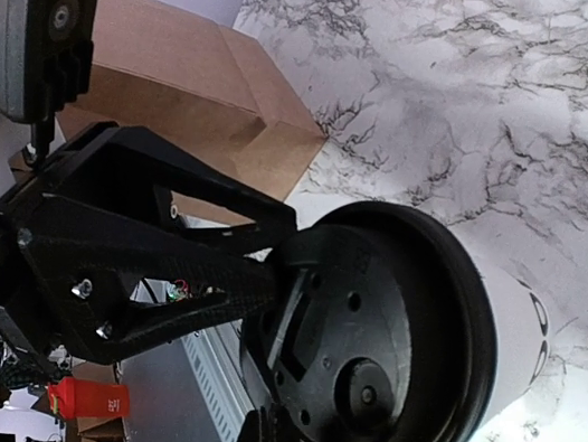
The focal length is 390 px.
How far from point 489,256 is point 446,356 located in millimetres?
127

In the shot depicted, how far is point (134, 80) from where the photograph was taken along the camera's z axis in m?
0.228

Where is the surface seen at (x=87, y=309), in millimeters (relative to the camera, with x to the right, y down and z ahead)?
(-68, 29, 114)

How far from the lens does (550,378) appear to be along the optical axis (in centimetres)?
14.2

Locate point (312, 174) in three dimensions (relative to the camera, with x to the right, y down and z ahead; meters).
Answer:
(0.016, -0.040, 0.329)

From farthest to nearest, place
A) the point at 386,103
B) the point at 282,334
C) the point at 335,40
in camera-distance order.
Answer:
1. the point at 335,40
2. the point at 386,103
3. the point at 282,334

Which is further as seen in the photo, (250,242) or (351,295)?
(250,242)

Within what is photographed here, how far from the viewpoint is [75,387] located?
64.9 centimetres

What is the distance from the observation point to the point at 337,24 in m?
0.337

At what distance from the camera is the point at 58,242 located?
9.6 cm

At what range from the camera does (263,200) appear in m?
0.139

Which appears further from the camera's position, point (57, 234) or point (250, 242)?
point (250, 242)

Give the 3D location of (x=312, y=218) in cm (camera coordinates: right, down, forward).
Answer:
(1.5, -0.2, 31.7)

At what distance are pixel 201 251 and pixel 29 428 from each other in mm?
3962

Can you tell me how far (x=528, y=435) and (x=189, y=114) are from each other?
0.286 meters

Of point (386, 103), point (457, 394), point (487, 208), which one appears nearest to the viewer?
point (457, 394)

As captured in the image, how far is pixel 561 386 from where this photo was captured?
0.447 feet

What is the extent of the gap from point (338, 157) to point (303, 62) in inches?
5.34

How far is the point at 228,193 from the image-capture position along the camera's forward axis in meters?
0.139

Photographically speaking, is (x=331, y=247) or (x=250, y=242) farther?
(x=250, y=242)

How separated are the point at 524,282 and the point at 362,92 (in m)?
0.191

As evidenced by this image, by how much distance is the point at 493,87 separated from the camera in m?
0.196

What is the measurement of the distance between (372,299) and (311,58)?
32.8 centimetres
